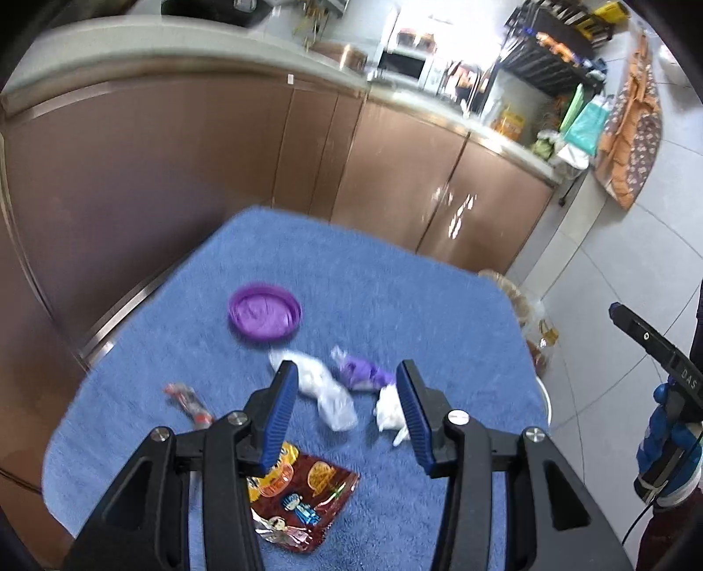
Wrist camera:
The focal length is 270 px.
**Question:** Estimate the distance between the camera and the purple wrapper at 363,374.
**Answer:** 26.7 cm

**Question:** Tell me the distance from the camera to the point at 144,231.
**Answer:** 30.0 cm

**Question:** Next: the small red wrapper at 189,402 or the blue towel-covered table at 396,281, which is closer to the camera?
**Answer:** the small red wrapper

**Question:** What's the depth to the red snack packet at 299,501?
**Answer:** 16.5 cm

